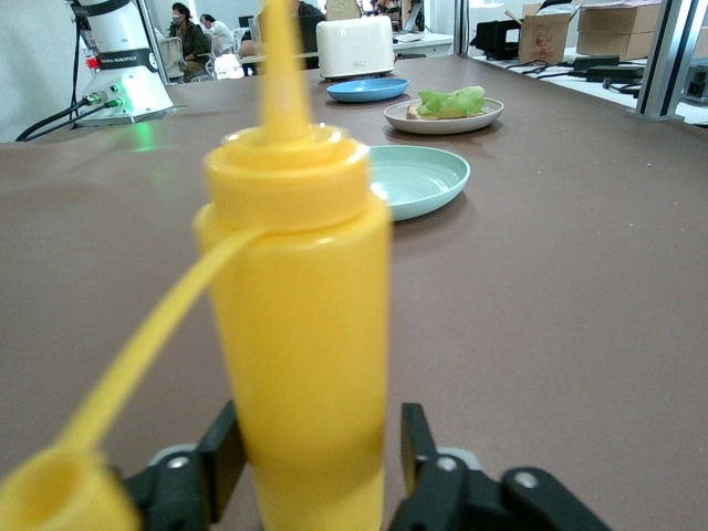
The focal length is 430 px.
Input: what is the distance from camera to the spot at (398, 237) minus the distance to the upright yellow squeeze bottle at (298, 332)
Output: 291 mm.
Input: Which sits in front relative to the camera, the spot at (58, 343) or the spot at (270, 220)?
Output: The spot at (270, 220).
Input: Check which of the spot at (157, 224) and the spot at (259, 243) is farther from the camera.
Output: The spot at (157, 224).
Input: Relative to the camera, is the spot at (583, 186) farther off than the spot at (273, 111)? True or false?
Output: True.
Input: I want to know how far the upright yellow squeeze bottle at (298, 332) is from the spot at (259, 243).
Output: 20 mm.
Input: Compute the norm of the vector from the spot at (583, 186) to the spot at (273, 111).
Output: 447 mm.
Input: What's the spatial distance between the spot at (58, 343) and the spot at (270, 220)?
Output: 284 mm.
Input: Judging from the image, how far is the spot at (157, 224) from the spot at (398, 237)?
Output: 260 mm.
